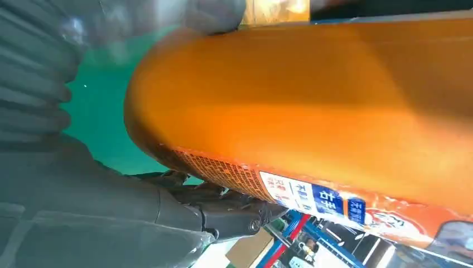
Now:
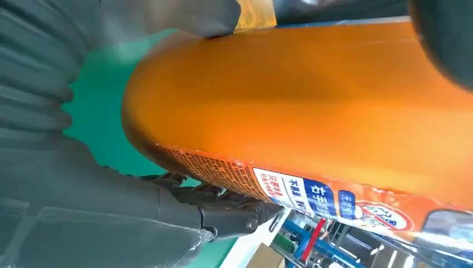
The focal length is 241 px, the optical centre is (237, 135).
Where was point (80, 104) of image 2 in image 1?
[104, 86]
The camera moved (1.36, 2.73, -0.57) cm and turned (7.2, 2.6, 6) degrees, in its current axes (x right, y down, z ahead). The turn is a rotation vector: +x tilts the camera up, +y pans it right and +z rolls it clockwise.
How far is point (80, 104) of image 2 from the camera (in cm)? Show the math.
Same point in image 1: (104, 86)
Lens distortion: small
Corrected for the turn = (104, 86) rotated by (-7.2, -2.6, -6) degrees = (88, 131)
Disparity in y = 131 - 104 = 27 px
Pixels from centre = 131 - 135 = -4 px
Depth = (focal length * move down - pixels from centre * move ahead) / disparity = (241 * 2.73 - (-4) * (-0.57)) / 27 = (657.93 - 2.28) / 27 = 655.65 / 27 = 24.3 cm
